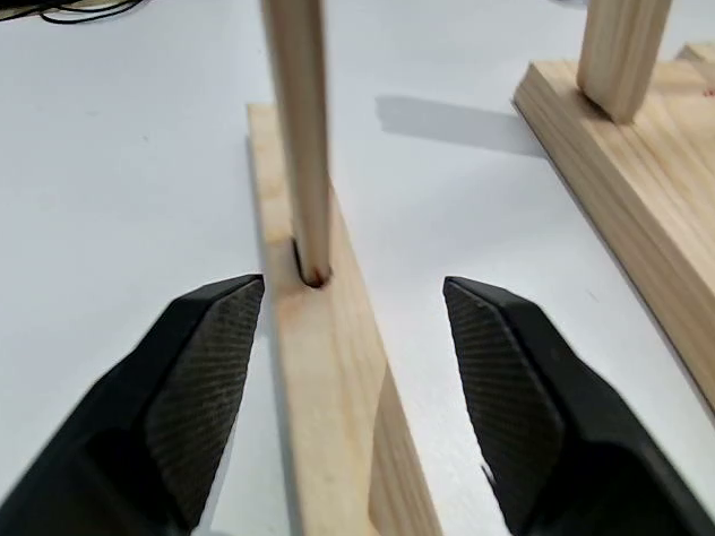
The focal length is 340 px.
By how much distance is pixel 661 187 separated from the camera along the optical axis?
0.152m

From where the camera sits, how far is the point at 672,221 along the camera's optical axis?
141 millimetres

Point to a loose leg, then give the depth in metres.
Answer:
(304, 165), 0.087 metres

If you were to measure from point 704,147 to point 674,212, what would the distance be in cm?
5.9

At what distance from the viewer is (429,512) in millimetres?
88

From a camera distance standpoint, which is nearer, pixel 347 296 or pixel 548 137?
pixel 347 296

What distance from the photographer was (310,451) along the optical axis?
95 mm

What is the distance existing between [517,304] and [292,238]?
0.093m

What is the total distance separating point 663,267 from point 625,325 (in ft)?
0.090

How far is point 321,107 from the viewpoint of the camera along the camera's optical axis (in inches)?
2.97

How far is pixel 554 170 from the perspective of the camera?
199mm

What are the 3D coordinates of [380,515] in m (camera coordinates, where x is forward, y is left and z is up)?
(0.087, -0.006, -0.064)

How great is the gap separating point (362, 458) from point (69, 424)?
0.068m

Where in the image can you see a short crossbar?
(299,120)

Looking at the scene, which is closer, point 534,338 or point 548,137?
point 534,338

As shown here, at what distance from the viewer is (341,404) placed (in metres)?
0.102

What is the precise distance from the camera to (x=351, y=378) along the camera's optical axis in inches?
4.21

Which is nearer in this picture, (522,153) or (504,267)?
(504,267)

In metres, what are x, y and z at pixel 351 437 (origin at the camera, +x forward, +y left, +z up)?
(0.097, 0.002, -0.049)
